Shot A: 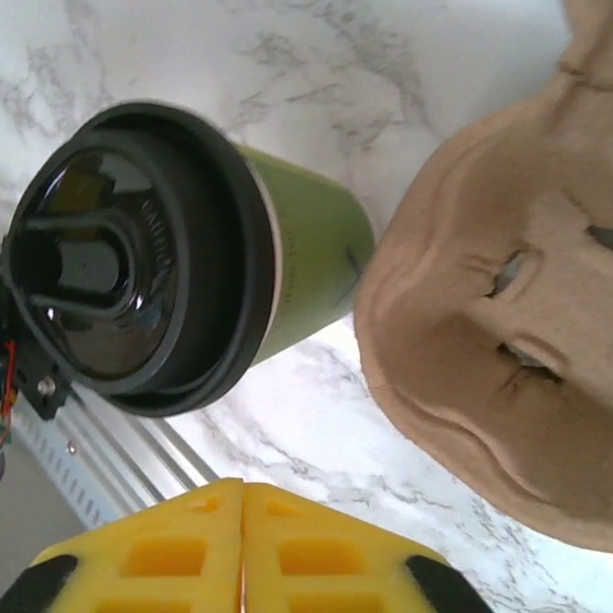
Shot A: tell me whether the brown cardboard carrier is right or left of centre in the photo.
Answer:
right
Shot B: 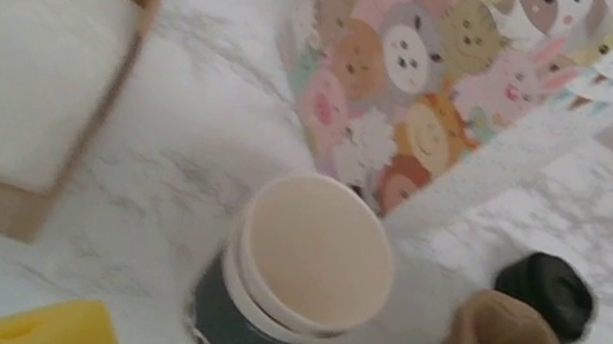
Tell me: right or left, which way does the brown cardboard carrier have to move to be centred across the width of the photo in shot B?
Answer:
right
